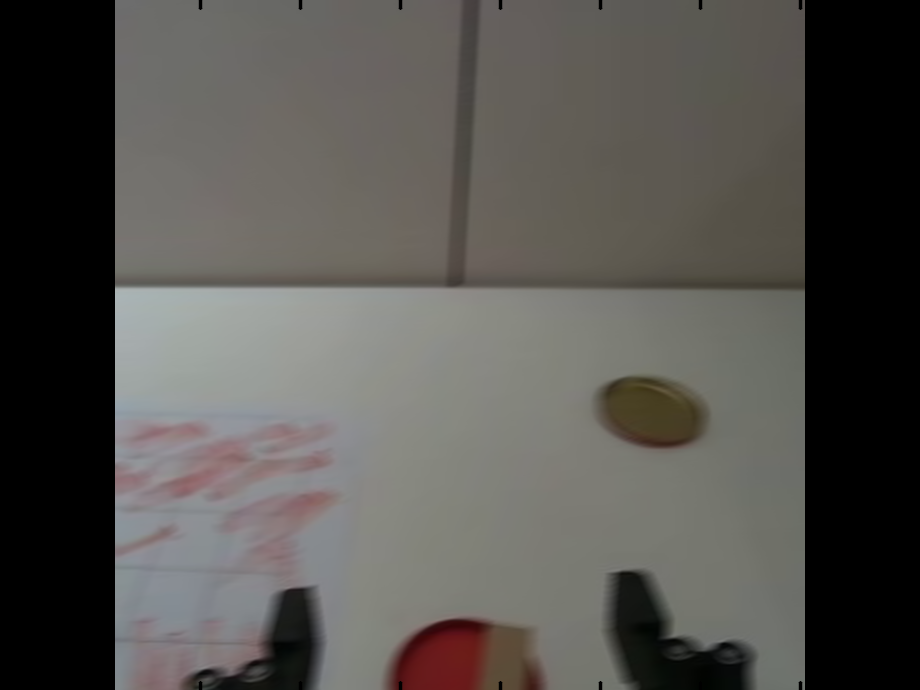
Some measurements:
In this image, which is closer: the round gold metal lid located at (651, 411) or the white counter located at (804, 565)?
The white counter
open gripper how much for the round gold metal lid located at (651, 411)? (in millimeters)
68 mm
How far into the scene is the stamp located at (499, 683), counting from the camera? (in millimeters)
254 mm
